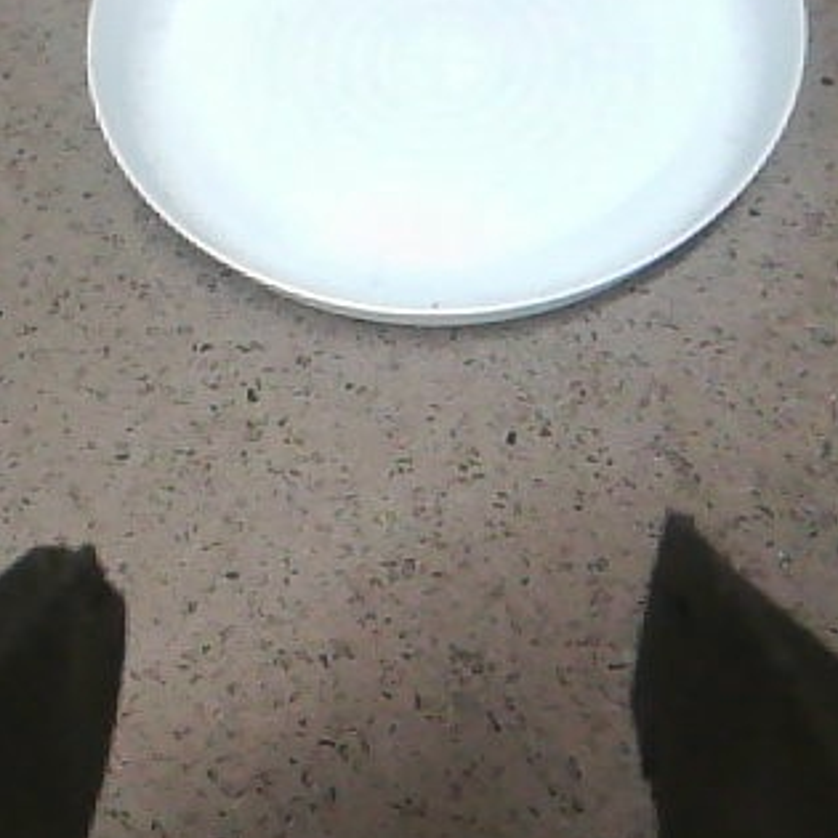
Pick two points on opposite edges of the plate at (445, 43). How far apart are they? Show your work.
True size ≈ 18.3 cm
Edges: (89, 47), (804, 47)
Apparent size = 804 − 89 = 715 px
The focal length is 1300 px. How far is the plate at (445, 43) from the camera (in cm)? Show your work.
Depth = focal length × true size ÷ apparent size = 1300 × 18.3 ÷ 715 = 33.3 cm
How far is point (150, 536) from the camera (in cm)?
29.2
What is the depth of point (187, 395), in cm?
30.9
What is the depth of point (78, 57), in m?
0.36
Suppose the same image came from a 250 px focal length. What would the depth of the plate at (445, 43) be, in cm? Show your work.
Depth = focal length × true size ÷ apparent size = 250 × 18.3 ÷ 715 = 6.4 cm
